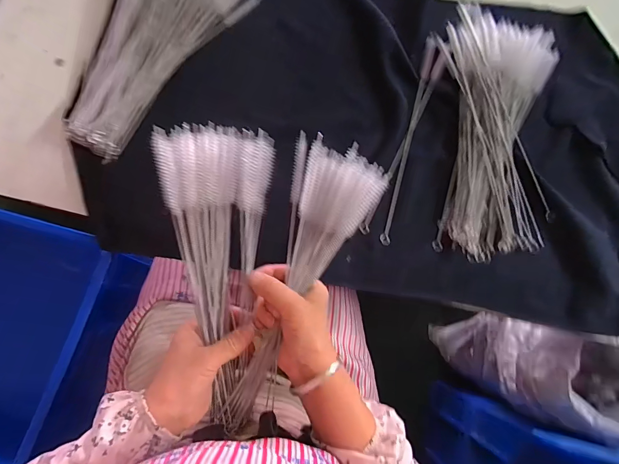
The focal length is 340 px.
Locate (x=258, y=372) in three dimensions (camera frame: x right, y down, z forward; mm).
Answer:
(-54, 147, 358)

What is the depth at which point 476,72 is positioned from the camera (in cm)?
45.5

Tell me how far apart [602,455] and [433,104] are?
70.0 cm

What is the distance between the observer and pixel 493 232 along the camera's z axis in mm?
440

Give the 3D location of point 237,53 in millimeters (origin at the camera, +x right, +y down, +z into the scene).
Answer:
(-99, -246, 472)

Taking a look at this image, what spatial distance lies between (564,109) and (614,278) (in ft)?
0.78

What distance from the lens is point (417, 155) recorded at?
458 millimetres

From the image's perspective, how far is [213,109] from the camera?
1.543 feet

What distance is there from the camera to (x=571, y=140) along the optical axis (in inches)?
18.66

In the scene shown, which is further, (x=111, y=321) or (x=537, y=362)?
(x=537, y=362)

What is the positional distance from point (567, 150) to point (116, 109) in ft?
1.95

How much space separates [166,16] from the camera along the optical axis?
0.43 m

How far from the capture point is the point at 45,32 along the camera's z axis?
0.45 metres

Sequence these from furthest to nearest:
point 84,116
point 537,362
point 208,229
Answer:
point 537,362 → point 84,116 → point 208,229

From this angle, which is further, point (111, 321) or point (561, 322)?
point (111, 321)

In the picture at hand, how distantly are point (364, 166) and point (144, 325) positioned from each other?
0.41 meters

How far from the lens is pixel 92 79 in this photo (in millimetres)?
422

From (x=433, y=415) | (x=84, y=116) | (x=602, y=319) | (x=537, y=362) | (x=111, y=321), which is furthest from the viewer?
(x=433, y=415)

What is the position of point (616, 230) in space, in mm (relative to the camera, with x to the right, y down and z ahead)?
(421, -2, 472)

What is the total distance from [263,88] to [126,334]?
16.38 inches

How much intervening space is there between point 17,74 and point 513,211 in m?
0.66

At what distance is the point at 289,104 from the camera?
482 mm

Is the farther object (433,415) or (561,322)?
(433,415)
